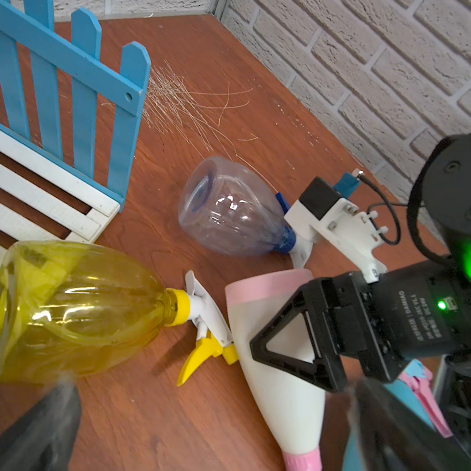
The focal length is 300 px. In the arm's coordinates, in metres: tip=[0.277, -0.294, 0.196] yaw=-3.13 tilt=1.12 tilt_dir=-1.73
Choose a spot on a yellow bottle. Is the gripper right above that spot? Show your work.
Yellow bottle: pixel (81, 305)
Spot straight below the gripper: (138, 428)
Error right in the picture ≈ -0.055 m
Error up in the picture ≈ 0.055 m
Picture right, in the arm's axes = (cos(yaw), sin(yaw)) = (cos(-3.13), sin(-3.13)) = (-1.000, -0.012)
Picture up, in the arm's axes = (-sin(yaw), cos(yaw)) = (0.012, -1.000)
Move = error right × picture right + error up × picture up = -0.055 × (-1.000, -0.012) + 0.055 × (0.012, -1.000) = (0.056, -0.054) m
New position = tip + move = (0.277, -0.294) + (0.056, -0.054) = (0.333, -0.348) m
Length of the move = √(0.056² + (-0.054)²) = 0.078 m
Lined up (within 0.02 m)? 0.078 ≥ 0.02, so no
